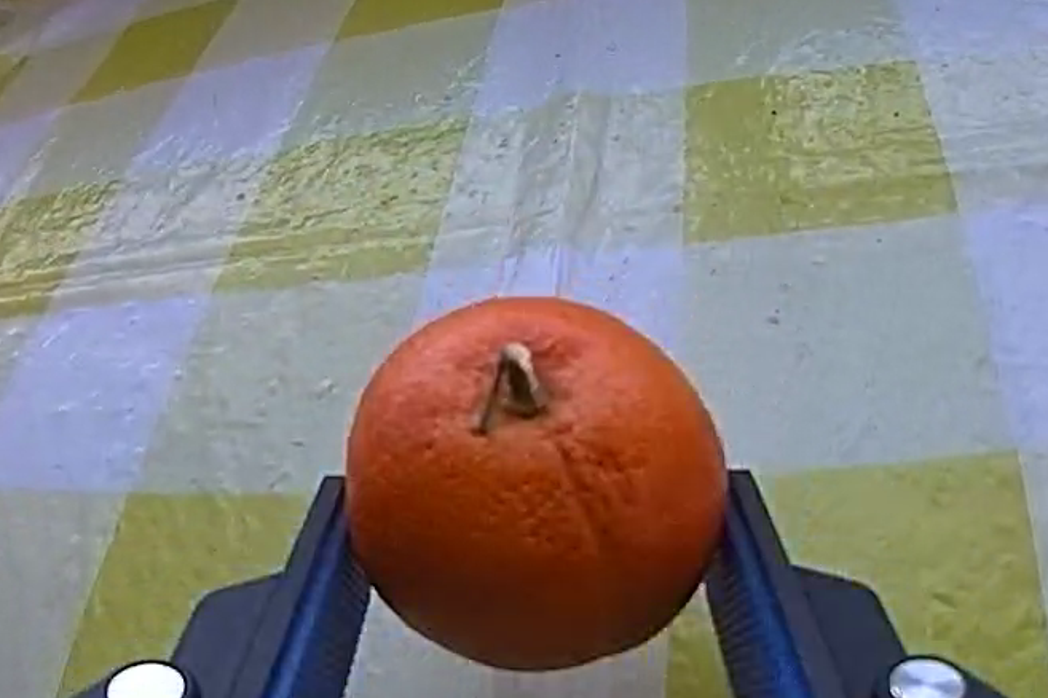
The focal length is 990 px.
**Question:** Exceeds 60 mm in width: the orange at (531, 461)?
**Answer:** no

